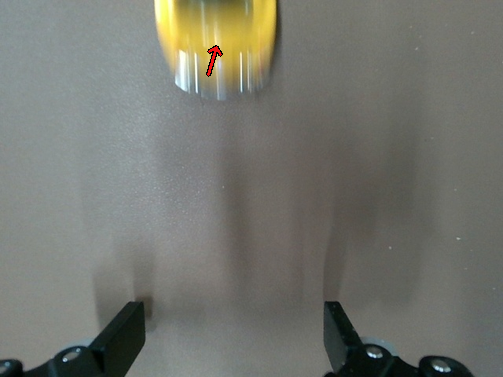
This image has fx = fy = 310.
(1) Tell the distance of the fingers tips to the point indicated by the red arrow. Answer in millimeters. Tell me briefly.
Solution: Roughly 129 mm.
